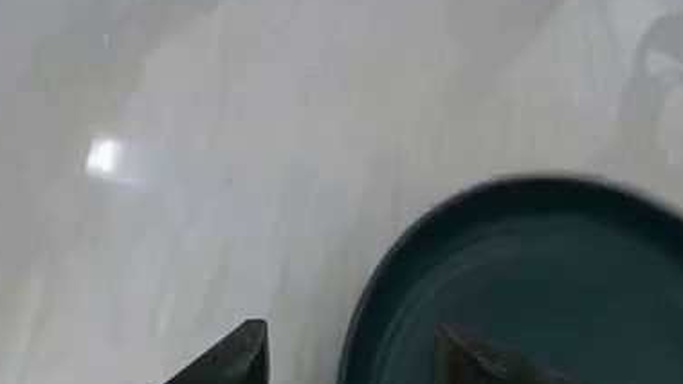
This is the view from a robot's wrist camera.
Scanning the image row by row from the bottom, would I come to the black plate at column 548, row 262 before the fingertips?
no
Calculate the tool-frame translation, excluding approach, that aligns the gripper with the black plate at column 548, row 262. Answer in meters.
0.089 m to the right and 0.027 m down
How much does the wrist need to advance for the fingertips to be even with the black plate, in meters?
0.117 m
